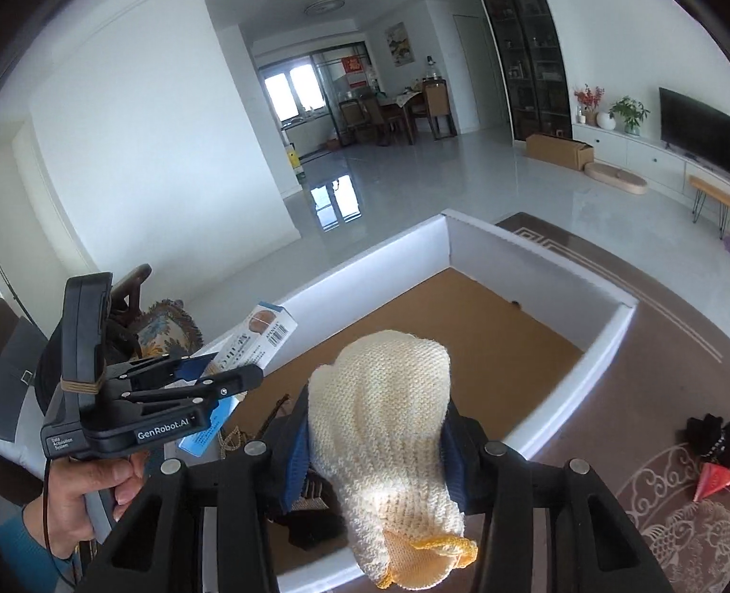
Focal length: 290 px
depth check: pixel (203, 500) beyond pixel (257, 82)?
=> No
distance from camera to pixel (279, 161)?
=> 3.03 meters
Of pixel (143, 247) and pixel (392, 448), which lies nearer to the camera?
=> Pixel (392, 448)
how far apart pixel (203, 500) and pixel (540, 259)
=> 0.35 meters
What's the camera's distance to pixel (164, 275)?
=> 1.67 meters
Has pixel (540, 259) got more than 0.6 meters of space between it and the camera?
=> No
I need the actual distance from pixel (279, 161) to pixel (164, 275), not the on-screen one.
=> 2.00 meters
